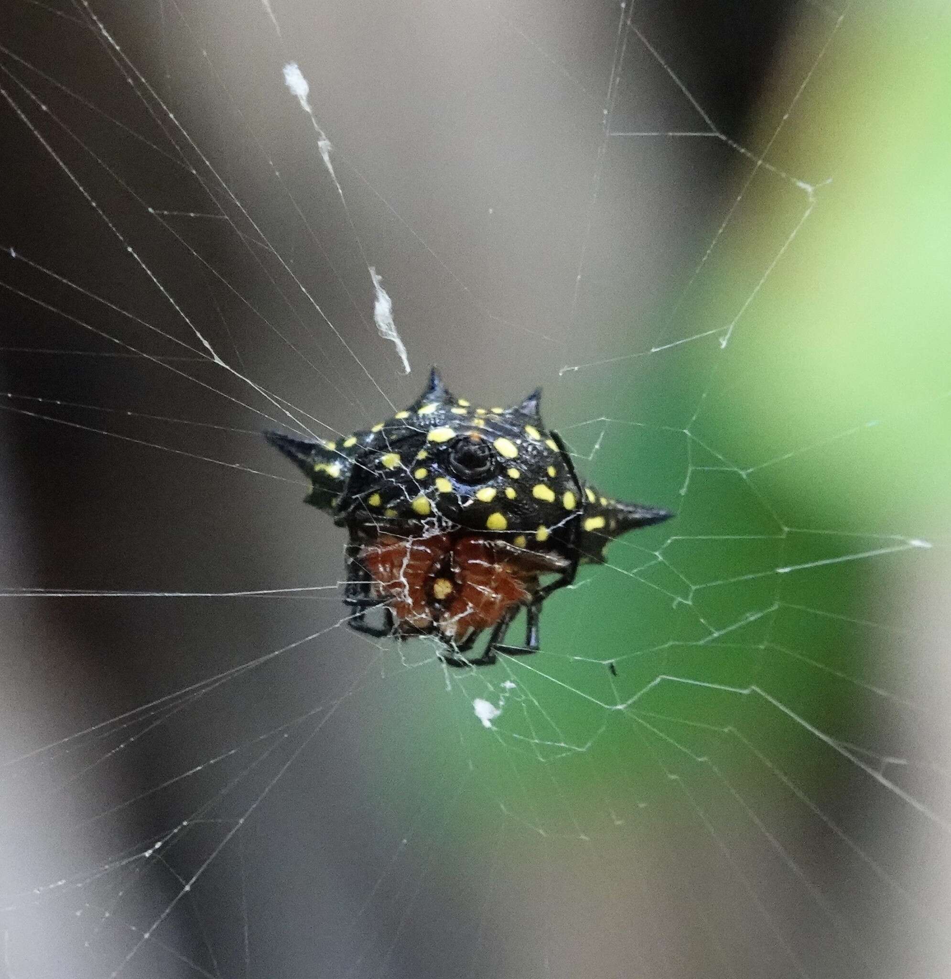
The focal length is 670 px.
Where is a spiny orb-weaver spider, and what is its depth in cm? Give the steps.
Pixel: (459, 520)
Endpoints: (268, 440), (667, 517)
Span in the image = √((667 - 268)² + (517 - 440)²) = 406 px
Real span ≈ 1.2 cm
Distance = focal length × real span / span in the image = 670 × 1.2 / 406 = 2.0 cm
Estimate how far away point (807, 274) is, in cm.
2.7
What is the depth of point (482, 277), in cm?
2.7
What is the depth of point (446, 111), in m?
0.026
